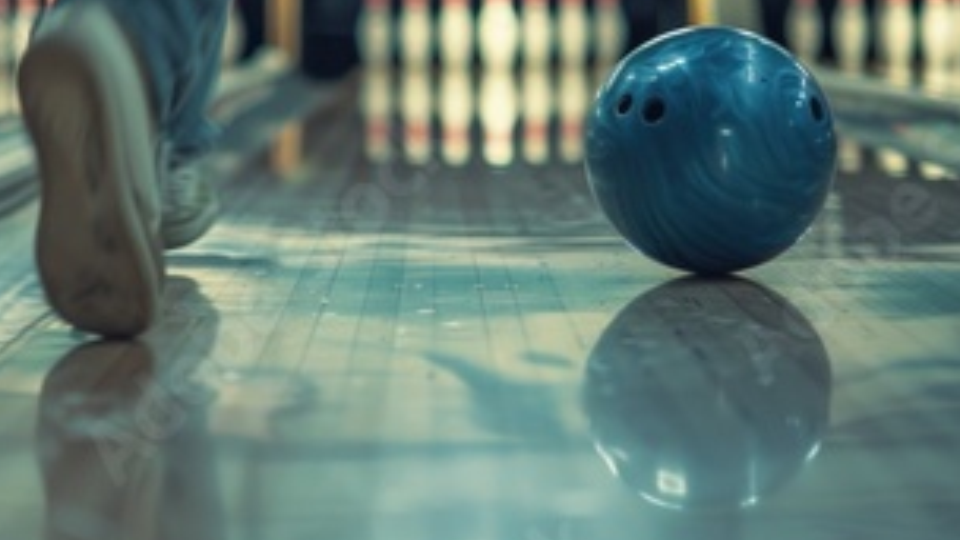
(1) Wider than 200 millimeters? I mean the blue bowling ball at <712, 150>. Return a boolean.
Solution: True
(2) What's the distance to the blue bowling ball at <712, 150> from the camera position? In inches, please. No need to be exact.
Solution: About 135 inches.
